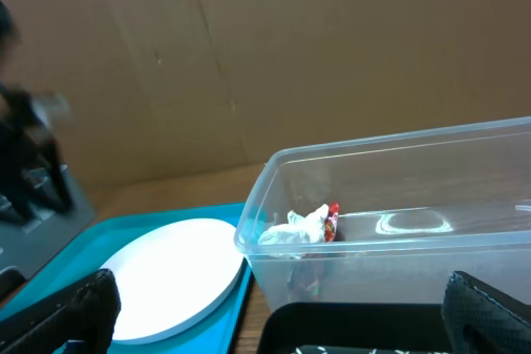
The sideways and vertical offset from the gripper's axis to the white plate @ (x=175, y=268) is 5 inches left and 8 inches down.
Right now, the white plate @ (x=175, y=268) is 14 inches from the gripper tips.
